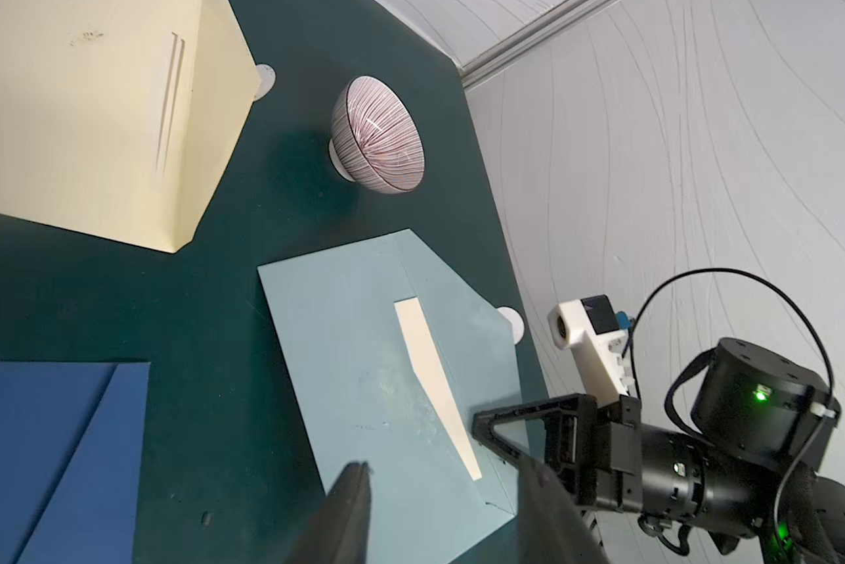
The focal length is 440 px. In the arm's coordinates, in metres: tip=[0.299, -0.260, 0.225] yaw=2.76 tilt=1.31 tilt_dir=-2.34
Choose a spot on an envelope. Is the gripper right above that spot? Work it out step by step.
Envelope: at (371, 350)
Spot straight below the gripper: (55, 538)
Offset right in the picture ≈ 0.137 m
Offset up in the picture ≈ 0.118 m
Picture right, in the arm's axes = (cos(yaw), sin(yaw)) = (cos(2.76), sin(2.76)) = (-0.928, 0.372)
Picture up, in the arm's axes = (-sin(yaw), cos(yaw)) = (-0.372, -0.928)
Move = offset right × picture right + offset up × picture up = 0.137 × (-0.928, 0.372) + 0.118 × (-0.372, -0.928) = (-0.171, -0.059) m
New position = tip + move = (0.299, -0.260) + (-0.171, -0.059) = (0.128, -0.319) m
Length of the move = √((-0.171)² + (-0.059)²) = 0.181 m
Lined up (within 0.02 m)? 0.181 ≥ 0.02, so no
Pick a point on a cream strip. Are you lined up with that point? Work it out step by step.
Cream strip: at (432, 375)
Spot straight below the gripper: (55, 538)
Offset right in the picture ≈ 0.175 m
Offset up in the picture ≈ 0.105 m
Picture right, in the arm's axes = (cos(yaw), sin(yaw)) = (cos(2.76), sin(2.76)) = (-0.928, 0.372)
Picture up, in the arm's axes = (-sin(yaw), cos(yaw)) = (-0.372, -0.928)
Move = offset right × picture right + offset up × picture up = 0.175 × (-0.928, 0.372) + 0.105 × (-0.372, -0.928) = (-0.201, -0.032) m
New position = tip + move = (0.299, -0.260) + (-0.201, -0.032) = (0.098, -0.292) m
Length of the move = √((-0.201)² + (-0.032)²) = 0.204 m
Lined up (within 0.02 m)? 0.204 ≥ 0.02, so no
